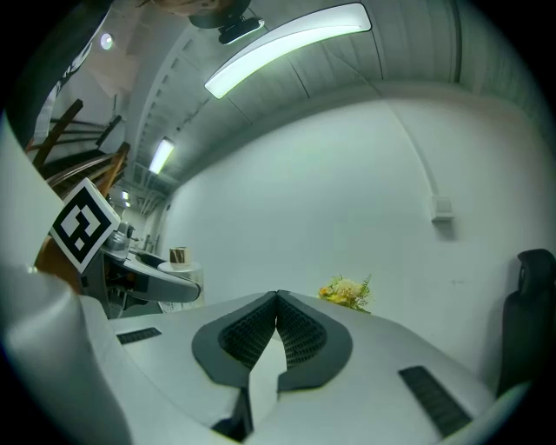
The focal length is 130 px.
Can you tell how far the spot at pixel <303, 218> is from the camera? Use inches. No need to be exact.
24 inches
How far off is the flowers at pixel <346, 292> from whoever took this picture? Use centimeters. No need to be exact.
28 centimeters
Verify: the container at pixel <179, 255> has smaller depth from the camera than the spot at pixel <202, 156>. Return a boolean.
true
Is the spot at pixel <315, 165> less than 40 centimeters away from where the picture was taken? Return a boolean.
false
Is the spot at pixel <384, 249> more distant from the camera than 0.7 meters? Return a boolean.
false
